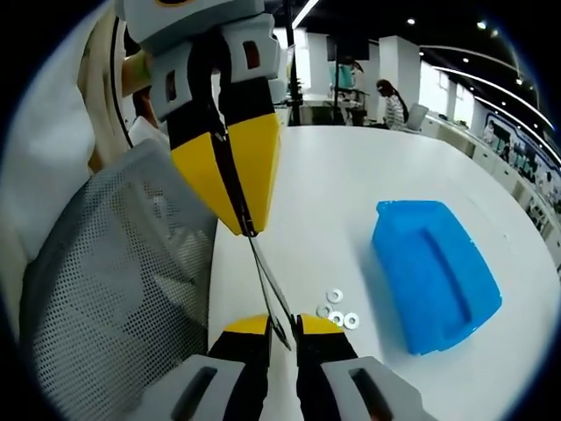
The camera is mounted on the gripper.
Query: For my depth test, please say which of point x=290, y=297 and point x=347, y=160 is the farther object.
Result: point x=347, y=160
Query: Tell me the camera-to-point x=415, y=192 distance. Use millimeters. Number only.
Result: 297
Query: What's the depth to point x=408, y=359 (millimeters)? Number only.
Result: 108
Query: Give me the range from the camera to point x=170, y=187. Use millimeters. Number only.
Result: 207
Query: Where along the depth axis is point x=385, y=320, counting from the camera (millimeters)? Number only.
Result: 143
